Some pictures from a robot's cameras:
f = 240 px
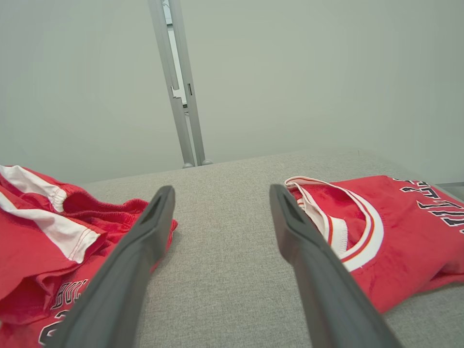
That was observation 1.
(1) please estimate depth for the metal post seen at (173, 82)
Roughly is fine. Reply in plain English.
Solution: It's 72 cm away.
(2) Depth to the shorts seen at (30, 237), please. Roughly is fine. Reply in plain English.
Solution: 23 cm.
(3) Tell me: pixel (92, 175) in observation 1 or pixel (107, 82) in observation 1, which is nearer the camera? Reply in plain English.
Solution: That's pixel (107, 82) in observation 1.
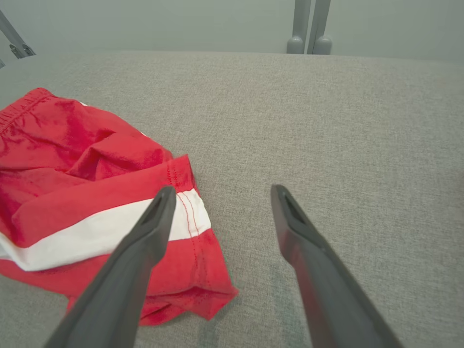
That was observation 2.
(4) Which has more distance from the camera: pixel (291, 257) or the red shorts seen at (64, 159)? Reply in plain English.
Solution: It's the red shorts seen at (64, 159).
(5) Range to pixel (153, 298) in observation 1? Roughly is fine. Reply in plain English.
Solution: 24 cm or so.
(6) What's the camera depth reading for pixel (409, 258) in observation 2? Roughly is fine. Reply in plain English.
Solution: 18 cm.
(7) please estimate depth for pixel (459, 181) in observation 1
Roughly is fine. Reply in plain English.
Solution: About 100 cm from the camera.
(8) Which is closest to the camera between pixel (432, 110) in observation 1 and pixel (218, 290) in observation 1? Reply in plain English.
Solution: I'd say pixel (218, 290) in observation 1.
